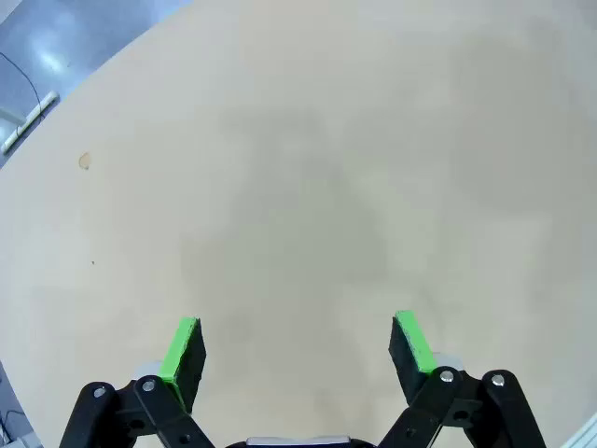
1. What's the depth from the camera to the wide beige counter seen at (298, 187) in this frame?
about 26.1 cm
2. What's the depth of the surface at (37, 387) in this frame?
about 27.0 cm
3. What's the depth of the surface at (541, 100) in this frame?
about 24.4 cm
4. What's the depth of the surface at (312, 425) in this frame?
about 23.8 cm
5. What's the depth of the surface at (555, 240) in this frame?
about 23.0 cm
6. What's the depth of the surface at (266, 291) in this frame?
about 25.4 cm
